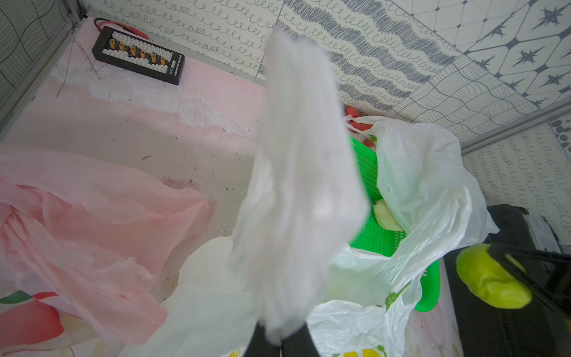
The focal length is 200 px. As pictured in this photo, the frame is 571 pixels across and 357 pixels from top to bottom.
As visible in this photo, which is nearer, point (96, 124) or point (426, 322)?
point (96, 124)

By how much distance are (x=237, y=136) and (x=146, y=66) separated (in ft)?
0.69

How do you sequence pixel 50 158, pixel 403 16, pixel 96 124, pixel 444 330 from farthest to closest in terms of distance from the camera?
pixel 444 330 > pixel 403 16 > pixel 96 124 > pixel 50 158

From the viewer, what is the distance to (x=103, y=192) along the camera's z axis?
0.18 meters

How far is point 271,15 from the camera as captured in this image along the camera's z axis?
413mm

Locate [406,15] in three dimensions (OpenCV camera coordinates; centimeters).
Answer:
(25.1, -29.5, 40.0)

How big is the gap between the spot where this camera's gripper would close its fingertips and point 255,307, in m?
0.02

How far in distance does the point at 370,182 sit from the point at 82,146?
1.887 ft

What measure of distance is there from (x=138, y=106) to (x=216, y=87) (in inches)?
6.41

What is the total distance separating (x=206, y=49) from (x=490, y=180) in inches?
38.19

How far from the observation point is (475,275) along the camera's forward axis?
27.3cm

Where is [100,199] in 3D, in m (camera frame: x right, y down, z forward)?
(-0.161, 0.022, 0.178)

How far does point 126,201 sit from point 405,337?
583 mm

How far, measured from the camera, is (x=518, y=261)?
0.25 metres

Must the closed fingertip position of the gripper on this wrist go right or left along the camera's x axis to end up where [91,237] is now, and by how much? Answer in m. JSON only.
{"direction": "left", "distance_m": 0.165}

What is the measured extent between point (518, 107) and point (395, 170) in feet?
1.64

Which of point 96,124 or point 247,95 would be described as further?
point 247,95

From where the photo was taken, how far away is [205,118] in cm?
42.6

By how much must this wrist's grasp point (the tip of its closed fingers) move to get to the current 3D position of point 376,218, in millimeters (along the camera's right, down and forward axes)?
(236, 53, 399)

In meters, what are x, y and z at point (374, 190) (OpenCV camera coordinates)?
(0.241, 0.042, 0.519)

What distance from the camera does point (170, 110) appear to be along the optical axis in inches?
15.76

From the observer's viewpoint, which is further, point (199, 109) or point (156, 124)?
point (199, 109)

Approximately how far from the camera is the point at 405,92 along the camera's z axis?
1.843ft

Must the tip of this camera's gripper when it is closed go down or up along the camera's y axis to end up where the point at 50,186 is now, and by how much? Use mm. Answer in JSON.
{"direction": "up", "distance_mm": 40}

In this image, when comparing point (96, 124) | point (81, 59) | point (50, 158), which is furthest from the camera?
point (81, 59)

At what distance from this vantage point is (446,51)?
0.46 m

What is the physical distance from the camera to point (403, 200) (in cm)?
43.2
